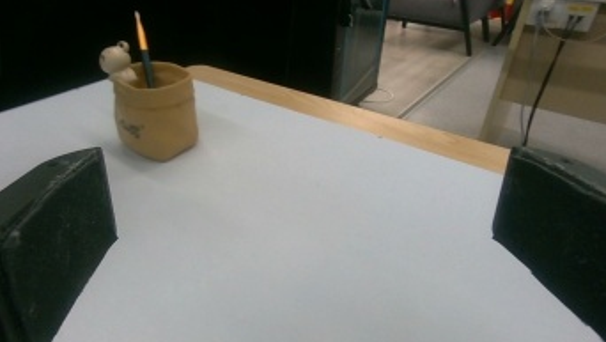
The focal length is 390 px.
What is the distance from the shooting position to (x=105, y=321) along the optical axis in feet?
0.73

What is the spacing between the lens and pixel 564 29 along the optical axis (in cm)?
126.3

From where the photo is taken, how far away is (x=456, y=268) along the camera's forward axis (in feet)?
0.90

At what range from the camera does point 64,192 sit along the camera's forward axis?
7.1cm

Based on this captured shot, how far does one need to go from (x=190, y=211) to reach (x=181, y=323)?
4.14 inches

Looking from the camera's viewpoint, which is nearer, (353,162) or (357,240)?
(357,240)

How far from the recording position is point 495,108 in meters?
1.53

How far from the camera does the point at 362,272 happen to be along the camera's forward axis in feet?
0.88

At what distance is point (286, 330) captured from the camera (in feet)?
0.74

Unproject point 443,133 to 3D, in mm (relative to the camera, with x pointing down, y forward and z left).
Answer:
(-46, 491, -174)

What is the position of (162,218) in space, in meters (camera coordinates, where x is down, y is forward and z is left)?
(0.038, 0.303, 0.113)

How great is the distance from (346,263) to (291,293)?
4.7cm

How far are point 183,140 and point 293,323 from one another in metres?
0.22

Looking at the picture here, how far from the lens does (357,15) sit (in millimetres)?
1641

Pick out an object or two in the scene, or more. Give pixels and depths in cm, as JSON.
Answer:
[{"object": "pot", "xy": [156, 116], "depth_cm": 34.5}]

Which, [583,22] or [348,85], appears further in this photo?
[348,85]

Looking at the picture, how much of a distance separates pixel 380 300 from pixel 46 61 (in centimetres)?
108.7

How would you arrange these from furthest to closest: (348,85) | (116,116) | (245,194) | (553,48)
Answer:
1. (348,85)
2. (553,48)
3. (116,116)
4. (245,194)
